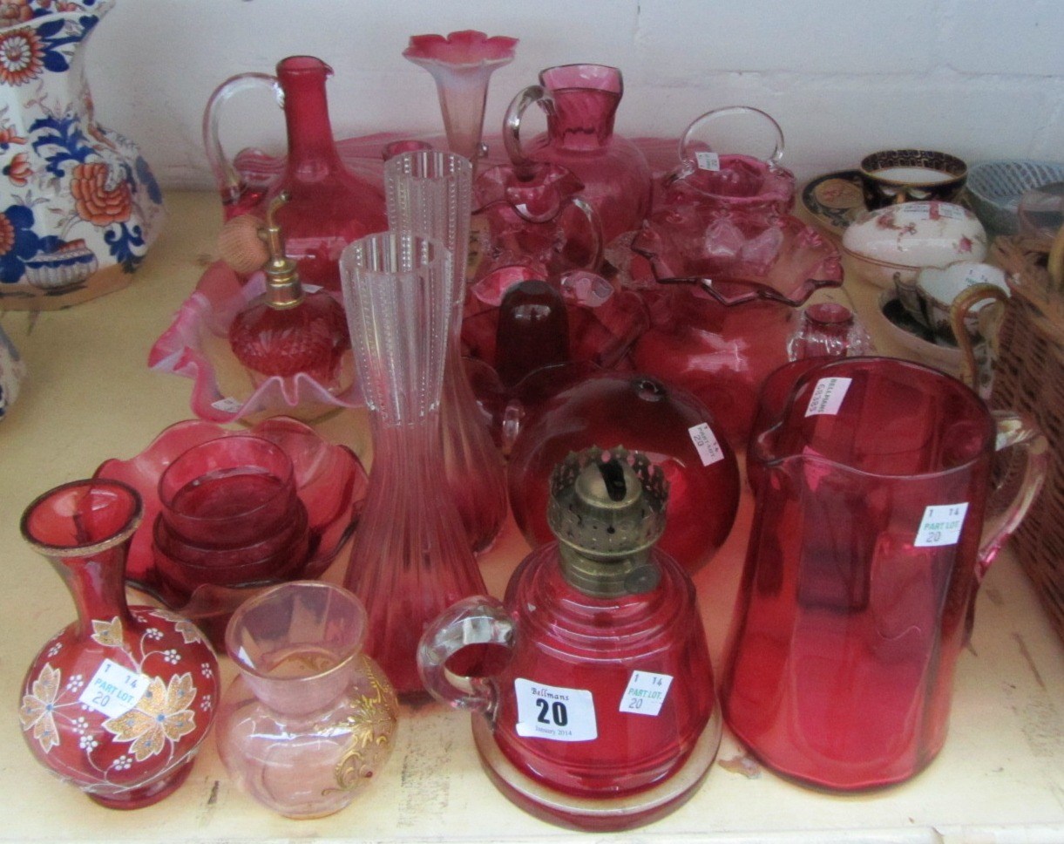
Q: Can I get the width of the cranberry glass vase with enamel flowers at (111, 661) (m)? Return JSON.
A: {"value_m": 0.09}
Q: Is the cranberry glass jug at (868, 565) the larger one, or is the cream ceramic dish at (912, 241)? Return JSON.
A: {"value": "cranberry glass jug"}
Q: Which is the more distant of the pink frilled glass dish at (314, 490) and the tall cranberry glass vase at (404, 446)? Return JSON.
A: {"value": "pink frilled glass dish"}
Q: Can you estimate how far the tall cranberry glass vase at (404, 446) is from the cranberry glass vase with enamel flowers at (111, 661) (m)? Return JSON.
A: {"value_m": 0.17}
Q: The cranberry glass jug at (868, 565) or the cream ceramic dish at (912, 241): which one is nearer the camera? Return JSON.
A: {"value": "cranberry glass jug"}
